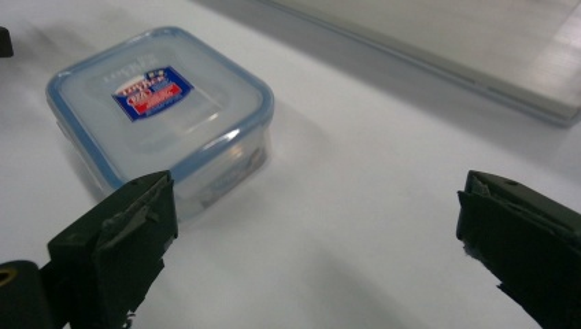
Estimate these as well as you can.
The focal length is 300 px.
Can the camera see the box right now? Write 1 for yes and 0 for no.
1
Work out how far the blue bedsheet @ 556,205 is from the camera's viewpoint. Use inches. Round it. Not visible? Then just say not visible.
not visible
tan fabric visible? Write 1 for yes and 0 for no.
0
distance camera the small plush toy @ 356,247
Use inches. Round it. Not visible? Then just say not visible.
not visible
